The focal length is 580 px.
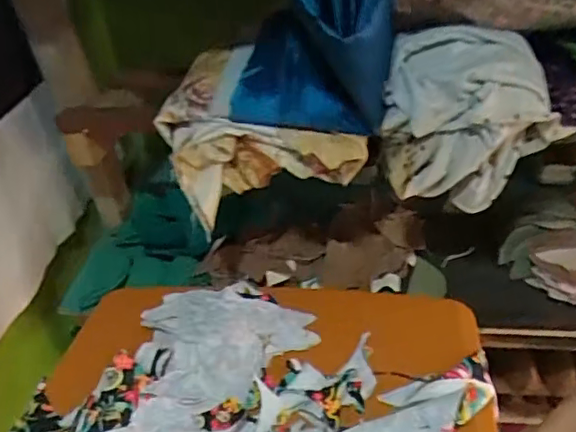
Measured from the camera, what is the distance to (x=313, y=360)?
0.66 m

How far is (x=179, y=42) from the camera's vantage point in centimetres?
103.2

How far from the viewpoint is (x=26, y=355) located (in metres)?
0.85

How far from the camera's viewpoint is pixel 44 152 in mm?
941

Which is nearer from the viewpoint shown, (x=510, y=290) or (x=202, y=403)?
(x=202, y=403)

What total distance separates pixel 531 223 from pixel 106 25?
29.00 inches

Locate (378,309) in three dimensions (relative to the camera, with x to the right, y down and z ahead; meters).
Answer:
(0.108, 0.111, 0.682)

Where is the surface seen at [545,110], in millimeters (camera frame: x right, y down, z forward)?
(282, -115, 629)

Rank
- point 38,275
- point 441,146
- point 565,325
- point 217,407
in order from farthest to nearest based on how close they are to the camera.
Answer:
1. point 38,275
2. point 565,325
3. point 441,146
4. point 217,407

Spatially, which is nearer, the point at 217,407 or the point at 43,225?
the point at 217,407

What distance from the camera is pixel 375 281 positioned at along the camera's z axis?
839 mm

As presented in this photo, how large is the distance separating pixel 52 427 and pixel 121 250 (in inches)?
14.86

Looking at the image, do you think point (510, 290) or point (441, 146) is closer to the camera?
point (441, 146)

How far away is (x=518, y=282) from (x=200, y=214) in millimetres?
453

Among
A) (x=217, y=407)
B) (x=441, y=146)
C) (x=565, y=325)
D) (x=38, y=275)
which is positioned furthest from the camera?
(x=38, y=275)

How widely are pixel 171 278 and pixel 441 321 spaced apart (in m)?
0.41

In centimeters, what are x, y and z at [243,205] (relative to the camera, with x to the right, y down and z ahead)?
(-6.6, -1.5, 88.5)

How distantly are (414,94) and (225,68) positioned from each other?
251 mm

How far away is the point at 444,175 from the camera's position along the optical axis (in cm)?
66.2

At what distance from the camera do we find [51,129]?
93.8 centimetres

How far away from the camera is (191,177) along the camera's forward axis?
723 millimetres

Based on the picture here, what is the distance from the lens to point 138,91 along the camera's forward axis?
1.00m

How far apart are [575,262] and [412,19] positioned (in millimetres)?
401
